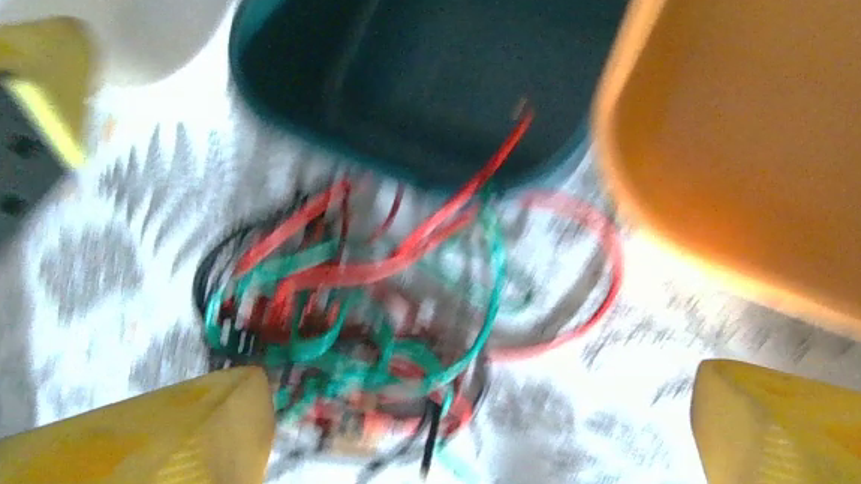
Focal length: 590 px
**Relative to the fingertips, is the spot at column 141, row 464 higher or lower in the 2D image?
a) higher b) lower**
b) lower

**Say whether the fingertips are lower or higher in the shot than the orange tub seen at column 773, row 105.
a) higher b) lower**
b) lower

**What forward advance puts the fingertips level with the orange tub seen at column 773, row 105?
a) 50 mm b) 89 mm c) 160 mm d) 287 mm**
c) 160 mm

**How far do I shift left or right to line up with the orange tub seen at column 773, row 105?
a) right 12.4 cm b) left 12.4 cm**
a) right 12.4 cm

